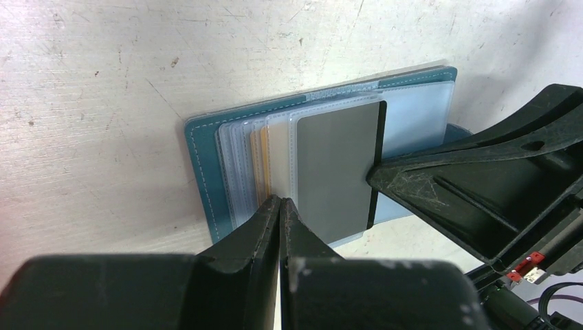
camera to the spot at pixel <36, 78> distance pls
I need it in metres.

0.096 metres

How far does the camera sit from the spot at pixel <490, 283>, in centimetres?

41.5 centimetres

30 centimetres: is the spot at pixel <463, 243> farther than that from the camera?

No

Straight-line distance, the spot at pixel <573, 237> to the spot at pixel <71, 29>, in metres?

0.230 metres

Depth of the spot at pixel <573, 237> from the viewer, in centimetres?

14.5 centimetres

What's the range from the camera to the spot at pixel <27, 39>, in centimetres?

9.1 centimetres

